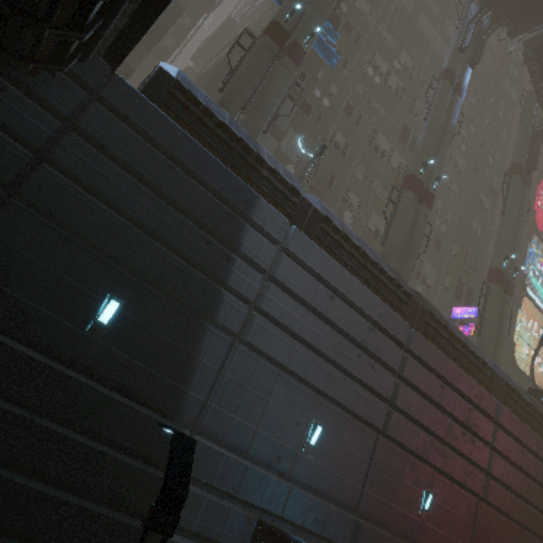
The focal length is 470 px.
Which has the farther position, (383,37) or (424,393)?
(383,37)

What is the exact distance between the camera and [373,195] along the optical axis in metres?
32.1

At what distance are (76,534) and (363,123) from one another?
1188 inches

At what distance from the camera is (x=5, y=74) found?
9120mm

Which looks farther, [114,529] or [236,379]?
[236,379]

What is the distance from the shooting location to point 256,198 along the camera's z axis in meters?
12.5

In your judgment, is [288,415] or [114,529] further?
[288,415]

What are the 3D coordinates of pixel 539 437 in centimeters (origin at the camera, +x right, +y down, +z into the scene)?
(1146, 698, 2041)

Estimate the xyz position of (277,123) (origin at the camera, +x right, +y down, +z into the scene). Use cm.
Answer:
(35, -865, 2619)

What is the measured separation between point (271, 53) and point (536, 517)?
2188cm

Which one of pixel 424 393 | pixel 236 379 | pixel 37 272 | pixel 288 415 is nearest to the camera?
pixel 37 272

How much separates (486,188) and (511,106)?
11.7 m

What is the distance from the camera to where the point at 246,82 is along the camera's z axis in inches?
714

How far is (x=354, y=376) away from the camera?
46.4 ft

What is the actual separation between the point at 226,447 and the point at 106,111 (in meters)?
8.42

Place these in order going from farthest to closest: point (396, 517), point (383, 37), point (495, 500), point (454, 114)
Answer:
1. point (383, 37)
2. point (454, 114)
3. point (495, 500)
4. point (396, 517)

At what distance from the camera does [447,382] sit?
16943 mm

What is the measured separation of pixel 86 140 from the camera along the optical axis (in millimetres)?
10105

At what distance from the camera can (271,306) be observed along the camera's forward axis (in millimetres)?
12495

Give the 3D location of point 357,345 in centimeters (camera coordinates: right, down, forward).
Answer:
(264, 220, 1446)

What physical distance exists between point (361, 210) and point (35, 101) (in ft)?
82.4

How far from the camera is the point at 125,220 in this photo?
10.4 m

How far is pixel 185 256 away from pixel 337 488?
7.81 meters
